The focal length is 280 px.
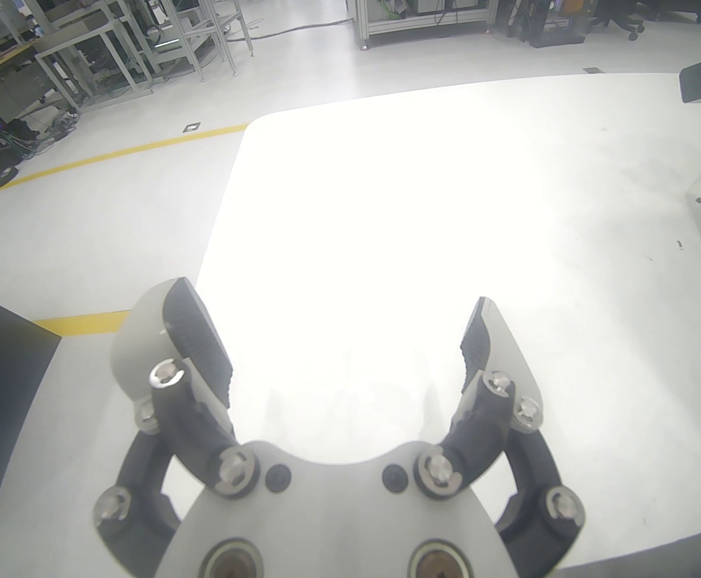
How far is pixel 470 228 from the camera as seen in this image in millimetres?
287

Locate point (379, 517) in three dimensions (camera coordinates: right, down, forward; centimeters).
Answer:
(0.6, 4.5, 5.3)

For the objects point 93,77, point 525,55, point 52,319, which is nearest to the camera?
point 52,319

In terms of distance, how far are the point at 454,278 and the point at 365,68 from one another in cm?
280.1

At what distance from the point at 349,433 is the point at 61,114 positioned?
4648mm

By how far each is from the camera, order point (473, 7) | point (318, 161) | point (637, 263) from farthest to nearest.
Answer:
point (473, 7)
point (318, 161)
point (637, 263)

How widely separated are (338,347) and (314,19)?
4.733m

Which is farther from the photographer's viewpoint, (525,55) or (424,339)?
(525,55)

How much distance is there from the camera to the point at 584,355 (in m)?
0.203

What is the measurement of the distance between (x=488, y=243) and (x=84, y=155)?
3.346m

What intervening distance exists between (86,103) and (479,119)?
4.609 meters

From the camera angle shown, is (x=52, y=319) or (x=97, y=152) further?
(x=97, y=152)

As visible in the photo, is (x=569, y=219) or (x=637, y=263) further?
(x=569, y=219)

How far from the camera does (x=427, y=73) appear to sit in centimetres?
213.8

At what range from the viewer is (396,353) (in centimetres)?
22.2

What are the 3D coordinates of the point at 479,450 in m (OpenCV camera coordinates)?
(0.032, 0.040, 0.067)

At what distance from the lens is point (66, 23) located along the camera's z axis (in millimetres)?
2396

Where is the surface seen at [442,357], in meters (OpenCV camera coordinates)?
(0.071, 0.053, 0.215)

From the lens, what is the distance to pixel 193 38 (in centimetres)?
282.2

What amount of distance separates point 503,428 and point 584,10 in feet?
12.178

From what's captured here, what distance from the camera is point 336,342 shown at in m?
0.233

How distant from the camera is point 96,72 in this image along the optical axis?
317.1 cm

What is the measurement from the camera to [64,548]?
2.290ft
